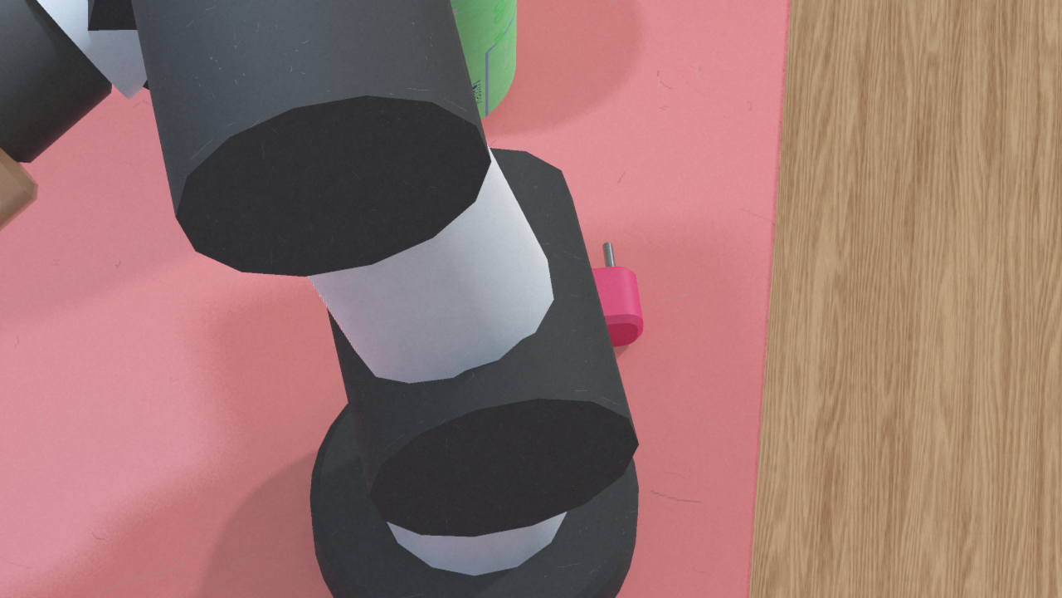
What's the depth of pixel 383,591 in this frame? Measure in metres. Roughly is fine. -> 1.4 m
Estimate how far pixel 430,328 lies from pixel 383,591 in the physical scene. Measure in metres. Roughly is fine. -> 0.2 m
Which of the two, pixel 430,328 or pixel 187,335, is further from the camera? -> pixel 187,335
distance from camera to pixel 477,115? Measure in metres. Roughly is fine. -> 1.2 m
Can you tell how far pixel 567,525 is from the camera? Measure in metres. Roughly is fine. -> 1.5 m
how far is pixel 516,573 from pixel 678,208 in real life
Measure in metres. Roughly is fine. -> 0.2 m
